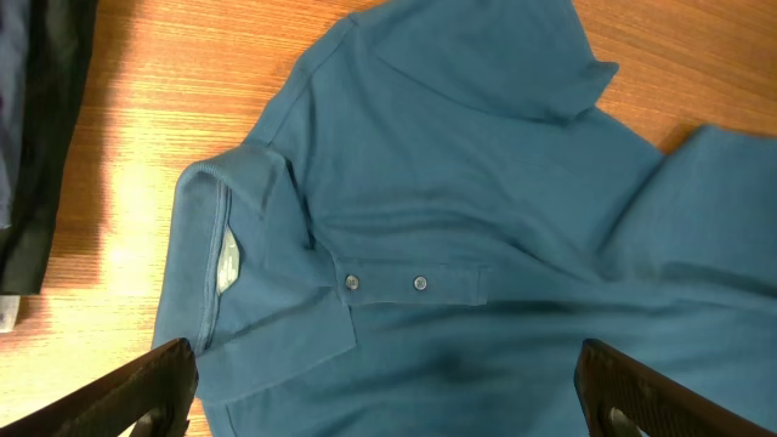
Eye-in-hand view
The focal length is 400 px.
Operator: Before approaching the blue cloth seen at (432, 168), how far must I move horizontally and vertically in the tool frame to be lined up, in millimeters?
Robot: 39 to the right, then 41 down
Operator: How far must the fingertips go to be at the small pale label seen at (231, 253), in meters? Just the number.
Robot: 0.238
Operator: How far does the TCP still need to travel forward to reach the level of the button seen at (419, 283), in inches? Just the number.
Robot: 8.3
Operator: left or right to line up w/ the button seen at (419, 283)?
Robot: right
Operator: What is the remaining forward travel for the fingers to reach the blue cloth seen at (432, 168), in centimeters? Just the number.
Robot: 26.1
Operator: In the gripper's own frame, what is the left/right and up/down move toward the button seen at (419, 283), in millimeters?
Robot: 26 to the right, then 128 down
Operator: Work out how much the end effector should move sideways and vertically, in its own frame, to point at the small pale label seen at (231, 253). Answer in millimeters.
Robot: 120 to the left, then 84 down
